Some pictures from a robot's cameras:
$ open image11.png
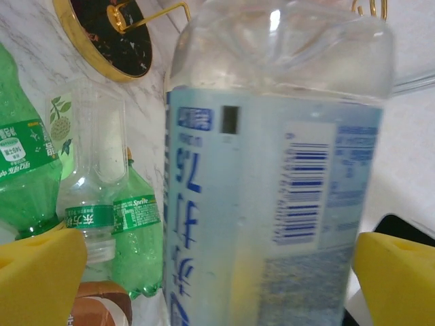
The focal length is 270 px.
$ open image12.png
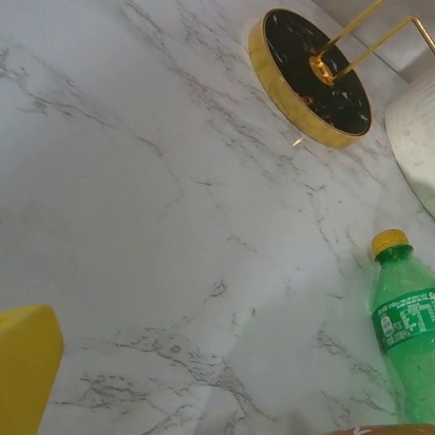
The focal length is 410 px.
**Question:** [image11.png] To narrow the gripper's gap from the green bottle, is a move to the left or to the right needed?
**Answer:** Left.

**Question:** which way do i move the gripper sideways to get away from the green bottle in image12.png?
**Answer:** Left.

